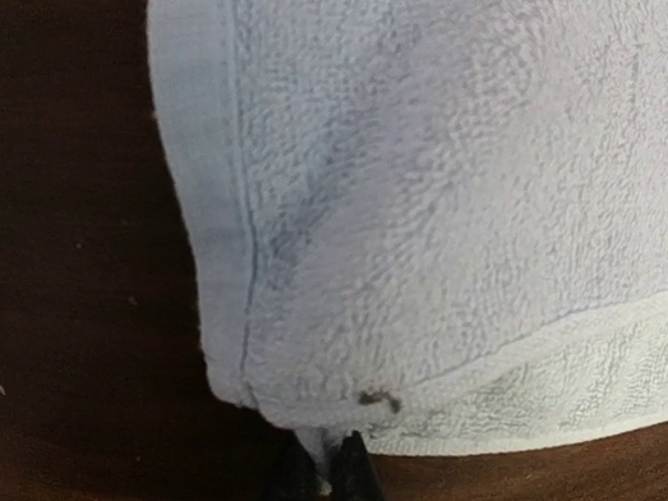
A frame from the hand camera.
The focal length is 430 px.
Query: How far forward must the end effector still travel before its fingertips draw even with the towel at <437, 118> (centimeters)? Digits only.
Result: 1.3
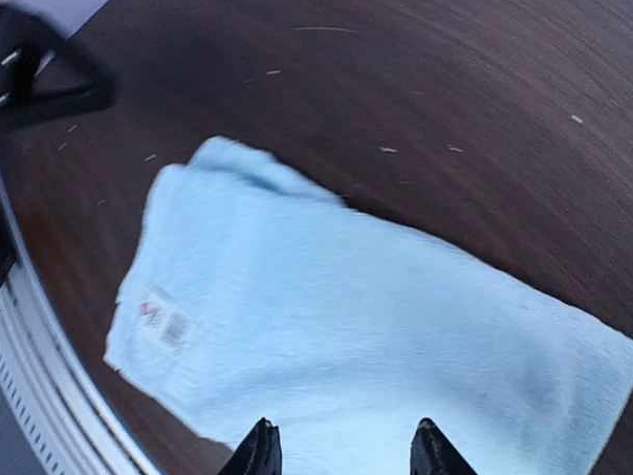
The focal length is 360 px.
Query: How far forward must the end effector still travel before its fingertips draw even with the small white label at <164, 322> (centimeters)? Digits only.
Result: 12.6
